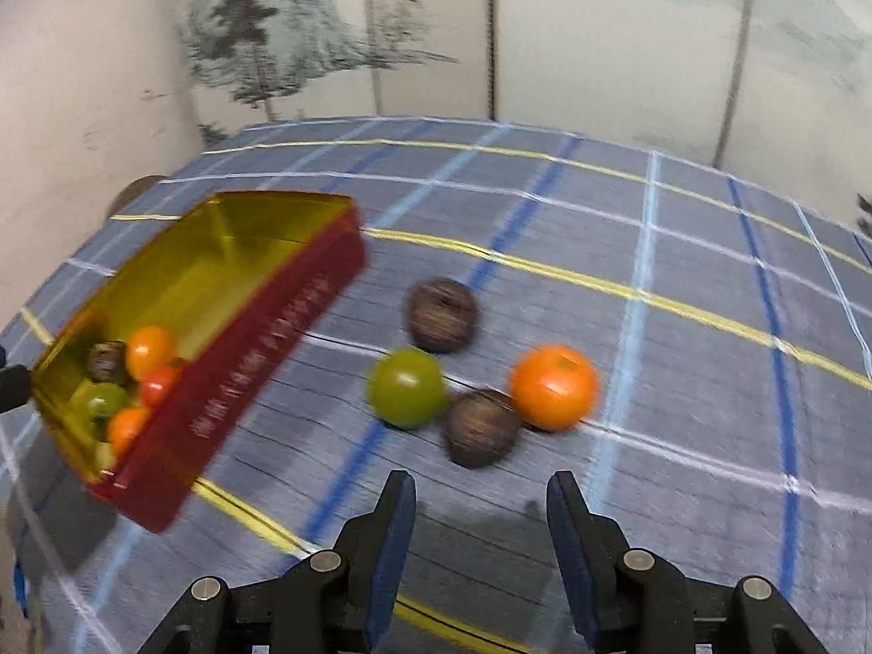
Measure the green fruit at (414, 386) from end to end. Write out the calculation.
Actual span ≈ 3.5 cm
Endpoints: (368, 400), (443, 378)
Apparent span = √((443 - 368)² + (400 - 378)²) = 78 px
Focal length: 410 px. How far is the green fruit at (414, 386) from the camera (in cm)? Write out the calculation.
Distance from the camera = focal length · actual span / apparent span = 410 · 3.5 / 78 = 18.4 cm
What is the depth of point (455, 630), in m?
0.134
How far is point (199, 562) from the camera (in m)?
0.143
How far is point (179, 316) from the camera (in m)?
0.252
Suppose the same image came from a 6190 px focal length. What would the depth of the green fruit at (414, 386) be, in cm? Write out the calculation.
Distance from the camera = focal length · actual span / apparent span = 6190 · 3.5 / 78 = 277.8 cm
